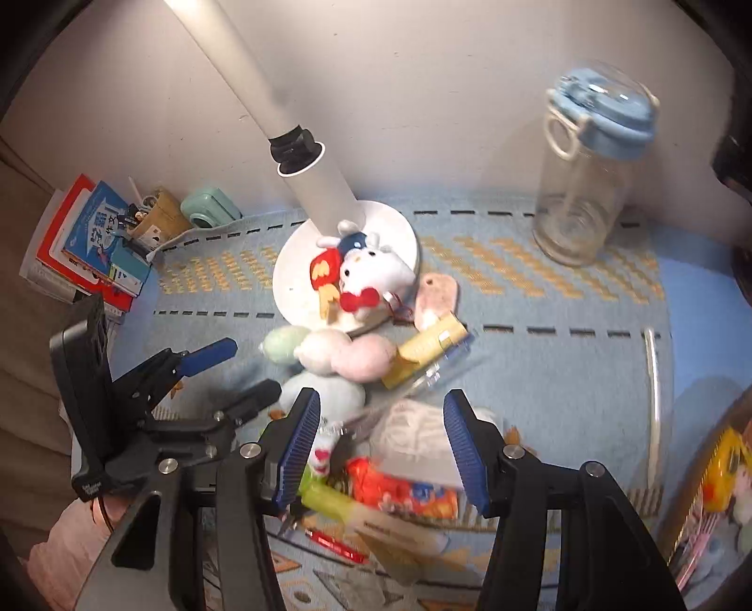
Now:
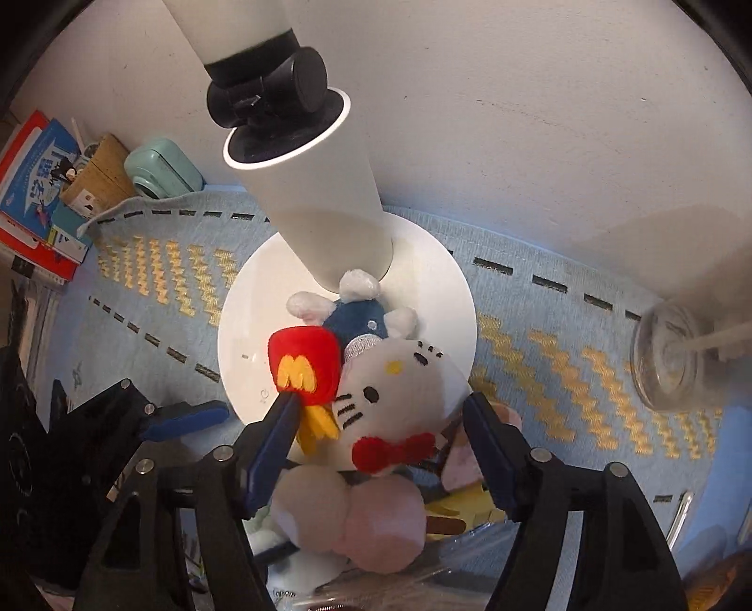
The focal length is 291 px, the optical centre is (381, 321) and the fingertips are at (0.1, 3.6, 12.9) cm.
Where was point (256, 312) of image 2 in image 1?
[295, 265]
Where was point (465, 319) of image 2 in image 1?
[410, 239]
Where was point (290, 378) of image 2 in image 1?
[318, 272]
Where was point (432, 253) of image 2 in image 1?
[386, 212]
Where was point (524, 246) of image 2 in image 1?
[442, 198]
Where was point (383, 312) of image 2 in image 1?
[362, 238]
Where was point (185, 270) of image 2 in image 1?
[241, 266]
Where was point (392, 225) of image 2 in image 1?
[362, 204]
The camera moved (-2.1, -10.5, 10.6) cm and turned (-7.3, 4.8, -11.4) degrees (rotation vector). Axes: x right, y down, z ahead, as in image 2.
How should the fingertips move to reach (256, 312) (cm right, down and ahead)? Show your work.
Match in image 1: (295, 265)
Lens distortion: small
Without the rotation = (295, 265) rotated by (7.3, -4.8, 11.4) degrees = (282, 204)
Parallax in y = 204 - 312 = -108 px
Pixels from centre = 204 - 321 = -117 px
Depth = (focal length × move down - pixels from centre × move ahead) / parallax = (291 × (-10.5) - (-117) × 10.6) / (-108) = (-3055.5 - (-1240.2)) / (-108) = -1815.3 / (-108) = 16.8 cm
Right of the camera ≈ -7.8 cm
Down from the camera ≈ -0.6 cm
From the fingertips = (right, down, depth) - fingertips = (-7.8, -0.6, 16.8) - (0.1, 3.6, 12.9) = (-7.9, -4.2, 3.9) cm
Between the fingers? no
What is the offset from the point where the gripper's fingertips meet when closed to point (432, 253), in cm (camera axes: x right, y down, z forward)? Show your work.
Match in image 1: (386, 212)
Lens distortion: too large to triangulate
Depth by eye ≈ 15.3 cm
Right of the camera ≈ 2.8 cm
Down from the camera ≈ -3.7 cm
From the fingertips = (right, down, depth) - fingertips = (2.8, -3.7, 15.3) - (0.1, 3.6, 12.9) = (2.7, -7.3, 2.4) cm
Between the fingers? no
